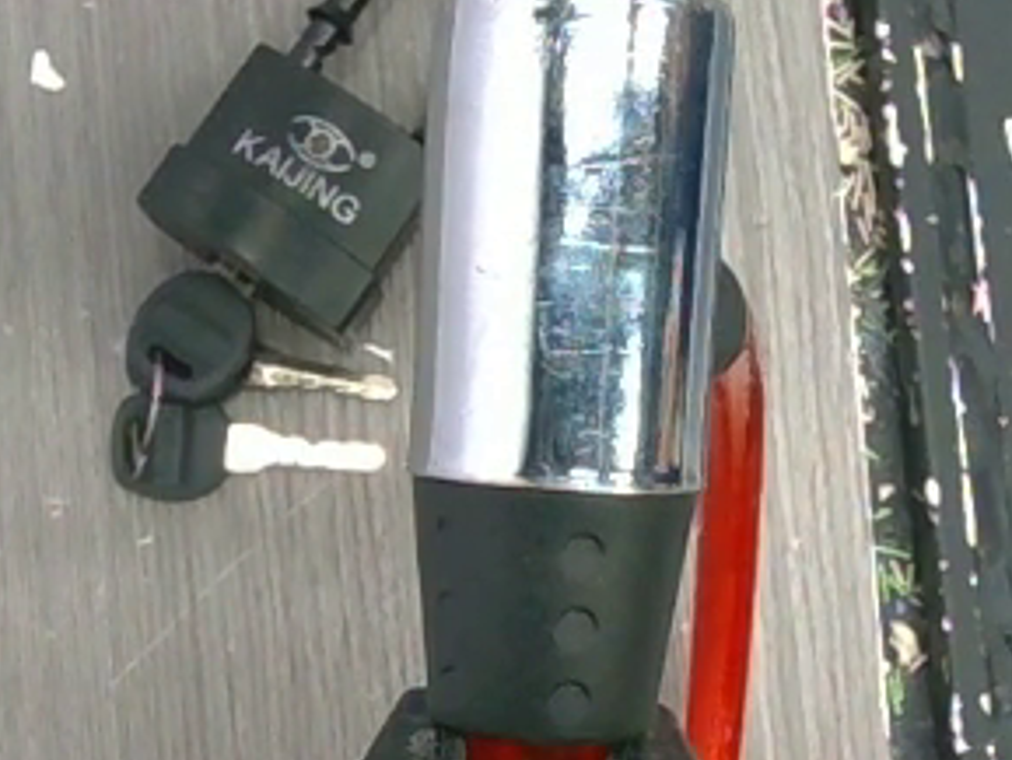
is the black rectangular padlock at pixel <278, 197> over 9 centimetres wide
nope
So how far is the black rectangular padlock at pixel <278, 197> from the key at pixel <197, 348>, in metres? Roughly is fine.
0.04 metres
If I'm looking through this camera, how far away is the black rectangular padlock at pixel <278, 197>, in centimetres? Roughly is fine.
34 centimetres
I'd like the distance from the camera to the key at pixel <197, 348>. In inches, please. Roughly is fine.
14 inches
